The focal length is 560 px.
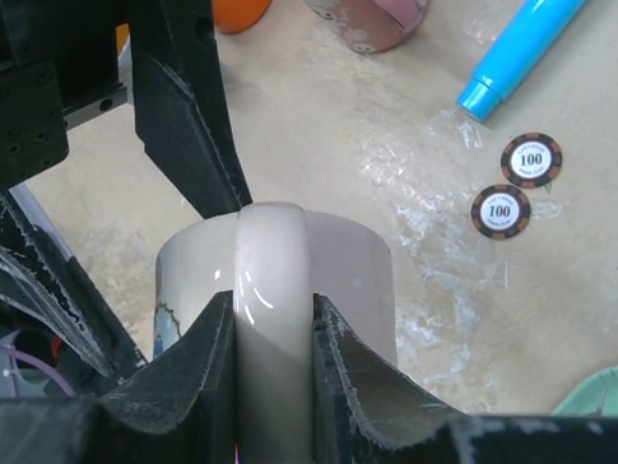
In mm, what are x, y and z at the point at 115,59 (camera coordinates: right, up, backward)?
(-73, 65, -205)

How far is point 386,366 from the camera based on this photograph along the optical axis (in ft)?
0.306

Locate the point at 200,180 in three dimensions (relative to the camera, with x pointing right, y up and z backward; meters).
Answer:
(-0.037, 0.018, -0.190)

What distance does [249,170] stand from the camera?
0.520 metres

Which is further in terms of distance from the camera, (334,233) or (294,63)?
(294,63)

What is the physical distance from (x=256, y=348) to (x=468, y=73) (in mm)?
369

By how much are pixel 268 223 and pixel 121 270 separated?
1.611 ft

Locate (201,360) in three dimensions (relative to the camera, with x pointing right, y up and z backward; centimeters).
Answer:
(-1.8, -2.2, -9.3)

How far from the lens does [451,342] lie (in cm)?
40.1

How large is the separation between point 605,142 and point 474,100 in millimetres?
89

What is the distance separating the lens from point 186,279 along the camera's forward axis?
0.174m

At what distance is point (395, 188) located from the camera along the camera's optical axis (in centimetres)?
44.3

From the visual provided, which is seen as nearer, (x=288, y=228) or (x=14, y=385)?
(x=288, y=228)

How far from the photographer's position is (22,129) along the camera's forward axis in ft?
0.579

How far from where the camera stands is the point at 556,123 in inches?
15.44

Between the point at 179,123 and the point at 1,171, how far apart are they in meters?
0.064

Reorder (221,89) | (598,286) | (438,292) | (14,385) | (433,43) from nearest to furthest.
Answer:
(221,89) → (598,286) → (438,292) → (433,43) → (14,385)

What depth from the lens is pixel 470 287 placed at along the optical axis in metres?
0.401

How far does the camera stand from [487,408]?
381 mm

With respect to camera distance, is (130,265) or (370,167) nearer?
(370,167)

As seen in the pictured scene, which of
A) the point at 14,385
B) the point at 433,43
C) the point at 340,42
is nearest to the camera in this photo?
the point at 433,43

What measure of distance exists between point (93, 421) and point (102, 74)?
0.637ft
